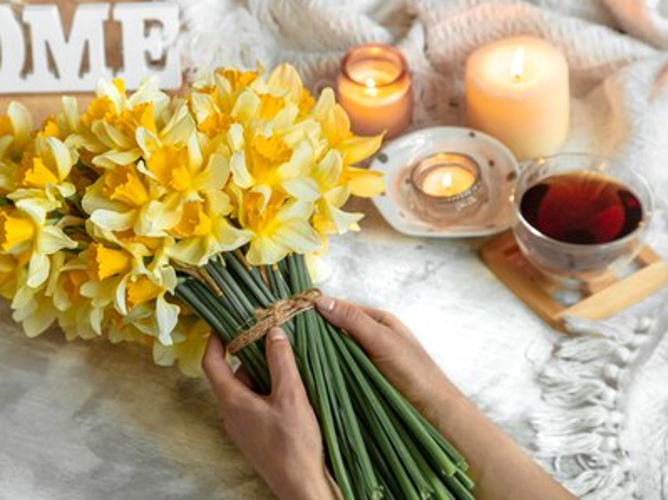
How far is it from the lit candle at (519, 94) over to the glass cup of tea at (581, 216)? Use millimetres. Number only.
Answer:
126
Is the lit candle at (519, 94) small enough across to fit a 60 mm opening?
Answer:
No
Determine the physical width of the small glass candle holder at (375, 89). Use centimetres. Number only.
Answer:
6.1
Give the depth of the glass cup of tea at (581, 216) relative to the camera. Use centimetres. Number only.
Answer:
155.9
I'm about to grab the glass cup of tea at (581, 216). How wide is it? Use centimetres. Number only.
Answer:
10.0
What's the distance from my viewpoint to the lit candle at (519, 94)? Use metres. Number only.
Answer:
1.629
